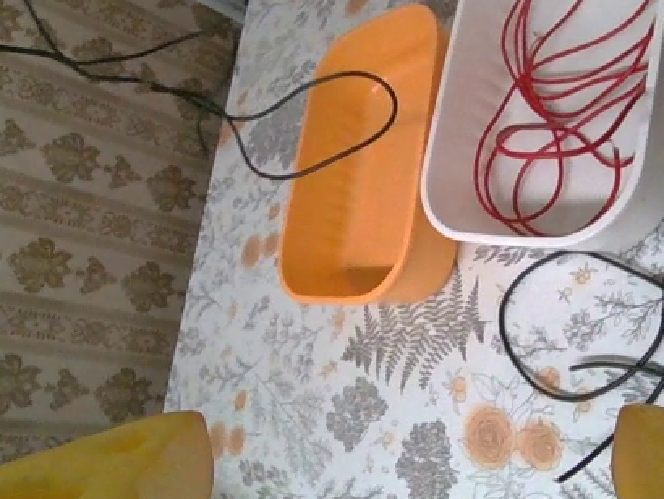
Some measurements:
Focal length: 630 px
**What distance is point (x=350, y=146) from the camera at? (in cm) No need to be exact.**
60

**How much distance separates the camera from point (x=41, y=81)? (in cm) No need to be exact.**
83

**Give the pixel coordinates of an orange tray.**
(x=360, y=167)

